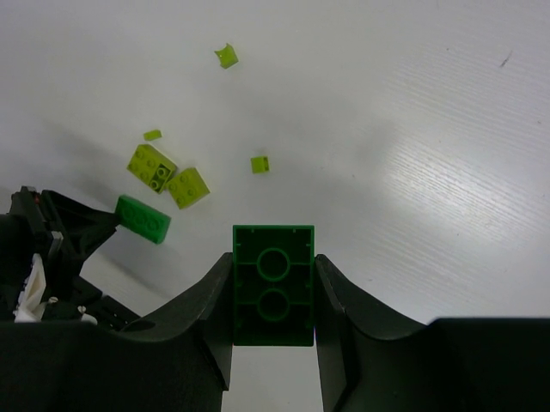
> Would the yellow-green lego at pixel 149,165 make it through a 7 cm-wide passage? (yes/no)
Yes
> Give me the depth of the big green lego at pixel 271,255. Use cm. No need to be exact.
The big green lego at pixel 271,255 lies at roughly 13 cm from the camera.
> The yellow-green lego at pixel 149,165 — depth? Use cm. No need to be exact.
Measured from the camera, the yellow-green lego at pixel 149,165 is 35 cm away.
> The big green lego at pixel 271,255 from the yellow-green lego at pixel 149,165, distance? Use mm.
The real-world distance between the big green lego at pixel 271,255 and the yellow-green lego at pixel 149,165 is approximately 267 mm.
